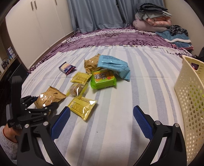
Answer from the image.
Prompt: which one closer to camera, the spot at pixel x=79, y=142 or the spot at pixel x=91, y=69? Use a full sentence.
Response: Checking the spot at pixel x=79, y=142 against the spot at pixel x=91, y=69, the one with less depth is the spot at pixel x=79, y=142.

Prompt: which one closer to camera, the spot at pixel x=130, y=51 or the spot at pixel x=126, y=81? Use a full sentence.
Response: Checking the spot at pixel x=130, y=51 against the spot at pixel x=126, y=81, the one with less depth is the spot at pixel x=126, y=81.

Prompt: What's the distance from my viewpoint to the spot at pixel x=62, y=96? A rough figure will do. Use a full sentence.
Response: The image puts the spot at pixel x=62, y=96 at a depth of 222 millimetres.

Prompt: What is the Euclidean distance between the spot at pixel x=130, y=51 and the spot at pixel x=62, y=96? A rough figure will do. Use a full sentence.
Response: The estimated distance from the spot at pixel x=62, y=96 to the spot at pixel x=130, y=51 is 386 millimetres.

Prompt: What's the as-the-crow-flies distance from the spot at pixel x=54, y=92 to the spot at pixel x=126, y=81? A rough figure will do. Use a full sentence.
Response: The distance from the spot at pixel x=54, y=92 to the spot at pixel x=126, y=81 is 226 millimetres.

